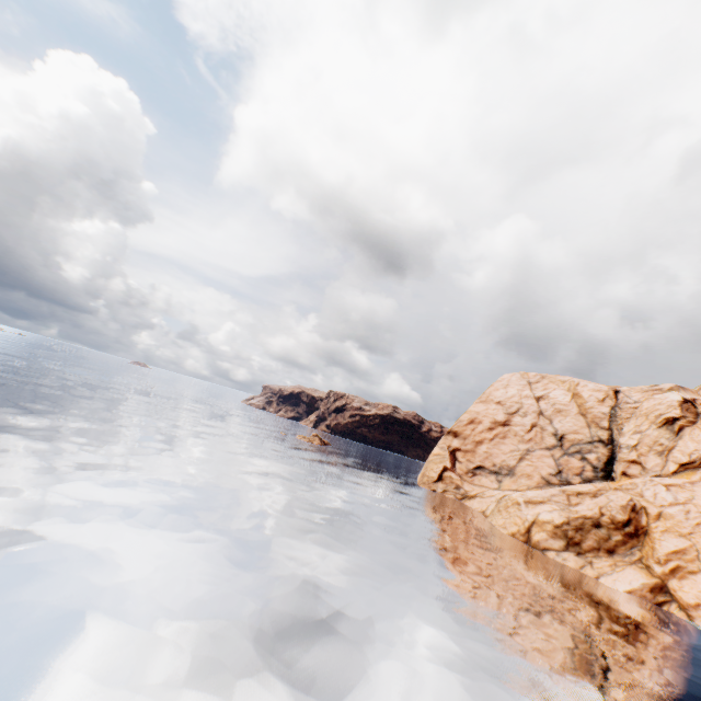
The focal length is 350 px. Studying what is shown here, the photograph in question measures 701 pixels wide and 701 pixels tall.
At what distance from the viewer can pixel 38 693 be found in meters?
8.35

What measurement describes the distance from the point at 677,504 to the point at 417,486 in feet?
105

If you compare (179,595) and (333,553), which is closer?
(179,595)

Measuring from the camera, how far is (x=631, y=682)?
16.3 m

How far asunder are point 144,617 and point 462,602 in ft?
53.2

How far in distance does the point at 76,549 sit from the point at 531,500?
149ft

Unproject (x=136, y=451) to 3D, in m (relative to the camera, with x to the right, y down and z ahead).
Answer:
(-19.17, 9.07, 31.38)

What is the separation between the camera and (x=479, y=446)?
67.8 m

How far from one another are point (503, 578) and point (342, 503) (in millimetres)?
14673

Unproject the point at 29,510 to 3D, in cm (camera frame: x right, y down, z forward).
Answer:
(-1500, 749, 1636)

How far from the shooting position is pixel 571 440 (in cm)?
6112

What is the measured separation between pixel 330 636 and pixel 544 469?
58.0 meters

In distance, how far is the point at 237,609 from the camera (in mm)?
13531

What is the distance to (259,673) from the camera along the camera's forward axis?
10797mm

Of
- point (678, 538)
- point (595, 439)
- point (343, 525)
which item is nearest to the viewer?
point (343, 525)

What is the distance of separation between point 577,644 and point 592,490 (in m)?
31.0

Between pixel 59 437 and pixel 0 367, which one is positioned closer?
pixel 59 437

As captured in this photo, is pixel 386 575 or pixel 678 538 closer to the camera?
pixel 386 575

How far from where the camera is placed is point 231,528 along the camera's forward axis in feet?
68.2

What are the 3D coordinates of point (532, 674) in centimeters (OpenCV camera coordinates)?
(772, 1369, 1483)

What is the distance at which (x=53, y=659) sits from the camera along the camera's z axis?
9320mm

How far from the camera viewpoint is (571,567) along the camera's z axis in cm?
3409

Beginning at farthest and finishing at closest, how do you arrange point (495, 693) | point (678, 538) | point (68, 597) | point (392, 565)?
1. point (678, 538)
2. point (392, 565)
3. point (495, 693)
4. point (68, 597)
